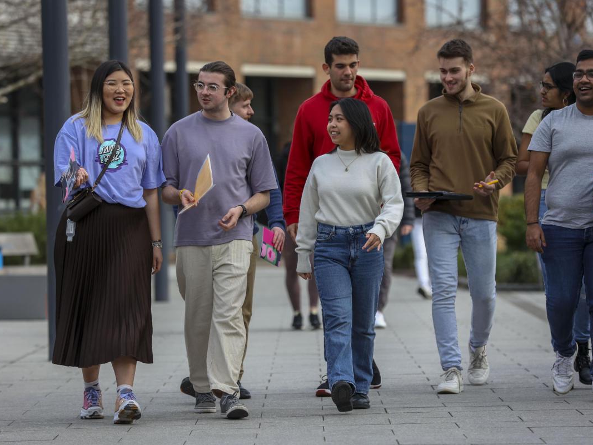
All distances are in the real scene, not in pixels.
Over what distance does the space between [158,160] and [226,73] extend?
2.03 ft

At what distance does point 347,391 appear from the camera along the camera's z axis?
1197cm

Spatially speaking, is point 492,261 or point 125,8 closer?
point 492,261

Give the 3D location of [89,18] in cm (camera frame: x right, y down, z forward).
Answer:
(-372, -365, 4040)

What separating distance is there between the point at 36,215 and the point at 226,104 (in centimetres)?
2883

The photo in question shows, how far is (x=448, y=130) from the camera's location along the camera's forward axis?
45.2 feet

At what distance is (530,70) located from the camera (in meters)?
33.0

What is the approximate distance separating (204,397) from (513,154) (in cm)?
259

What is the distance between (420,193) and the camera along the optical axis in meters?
13.3

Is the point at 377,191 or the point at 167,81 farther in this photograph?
the point at 167,81

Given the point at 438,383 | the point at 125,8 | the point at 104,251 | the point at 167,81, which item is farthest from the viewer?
the point at 167,81

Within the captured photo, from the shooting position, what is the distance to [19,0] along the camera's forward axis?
3374 centimetres

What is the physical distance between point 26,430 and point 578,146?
349 centimetres

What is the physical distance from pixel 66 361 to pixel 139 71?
40.6m

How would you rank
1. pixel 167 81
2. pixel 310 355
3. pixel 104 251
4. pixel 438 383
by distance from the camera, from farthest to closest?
pixel 167 81 > pixel 310 355 > pixel 438 383 > pixel 104 251

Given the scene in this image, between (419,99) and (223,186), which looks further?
(419,99)

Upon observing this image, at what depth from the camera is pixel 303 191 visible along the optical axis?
42.0ft

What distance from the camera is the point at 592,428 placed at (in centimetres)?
1102

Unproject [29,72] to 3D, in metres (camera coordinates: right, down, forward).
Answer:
(-4.98, -2.80, 41.99)

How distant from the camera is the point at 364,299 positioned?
12587 millimetres

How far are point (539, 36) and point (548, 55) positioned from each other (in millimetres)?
349

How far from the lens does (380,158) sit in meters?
12.6

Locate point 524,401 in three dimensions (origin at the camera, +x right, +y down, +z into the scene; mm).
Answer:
(1288, 1013, 12737)
